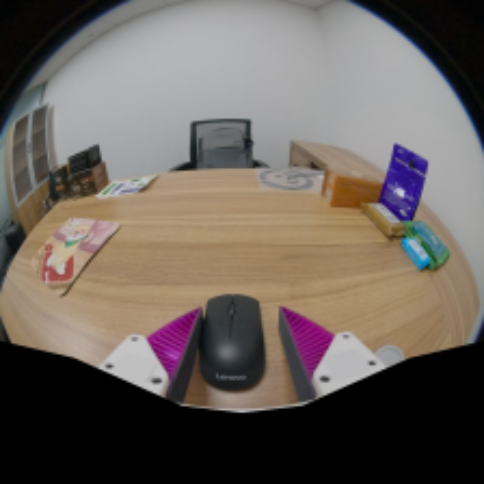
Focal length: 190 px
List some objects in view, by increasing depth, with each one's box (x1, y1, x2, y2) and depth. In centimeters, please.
black computer mouse: [199, 294, 266, 391]; 12.4 cm
brown box: [361, 203, 406, 238]; 33.5 cm
brown box: [322, 169, 382, 207]; 37.6 cm
black office chair: [171, 119, 268, 171]; 106.8 cm

